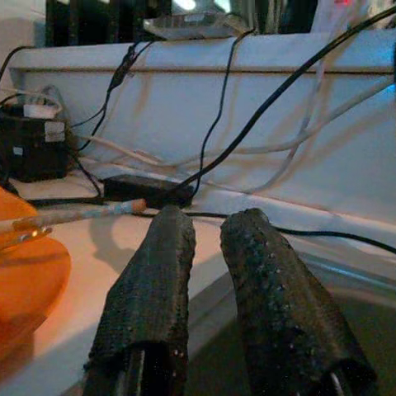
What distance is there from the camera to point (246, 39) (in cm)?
40.7

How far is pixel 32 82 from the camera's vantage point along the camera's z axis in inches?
27.31

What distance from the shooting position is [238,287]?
7.7cm

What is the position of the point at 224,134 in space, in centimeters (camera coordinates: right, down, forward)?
(3.5, -8.6, 44.6)

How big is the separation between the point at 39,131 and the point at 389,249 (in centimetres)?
54.4

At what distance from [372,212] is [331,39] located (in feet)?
0.64

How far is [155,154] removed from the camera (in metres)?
0.53

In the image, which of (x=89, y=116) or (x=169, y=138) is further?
(x=89, y=116)

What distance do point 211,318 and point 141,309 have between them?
19.6 cm

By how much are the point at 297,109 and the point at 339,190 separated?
0.353ft

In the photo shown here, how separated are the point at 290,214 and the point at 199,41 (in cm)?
25.8

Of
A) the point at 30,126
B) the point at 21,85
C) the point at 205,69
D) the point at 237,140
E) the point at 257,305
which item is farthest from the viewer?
the point at 21,85

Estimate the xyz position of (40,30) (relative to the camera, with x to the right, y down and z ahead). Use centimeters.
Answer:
(-36.0, -38.5, 73.4)

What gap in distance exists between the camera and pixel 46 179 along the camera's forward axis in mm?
581

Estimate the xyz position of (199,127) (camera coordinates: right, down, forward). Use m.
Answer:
(0.002, -0.101, 0.469)

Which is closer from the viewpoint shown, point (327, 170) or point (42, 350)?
point (42, 350)

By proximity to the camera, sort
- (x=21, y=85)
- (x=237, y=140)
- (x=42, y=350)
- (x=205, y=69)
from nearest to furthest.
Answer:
(x=42, y=350)
(x=237, y=140)
(x=205, y=69)
(x=21, y=85)

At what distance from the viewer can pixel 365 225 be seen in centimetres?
38.1

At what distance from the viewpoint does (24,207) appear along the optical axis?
0.26m

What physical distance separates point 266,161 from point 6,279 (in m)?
0.32

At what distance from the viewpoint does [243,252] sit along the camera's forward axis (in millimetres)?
80

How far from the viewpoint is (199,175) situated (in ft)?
1.38
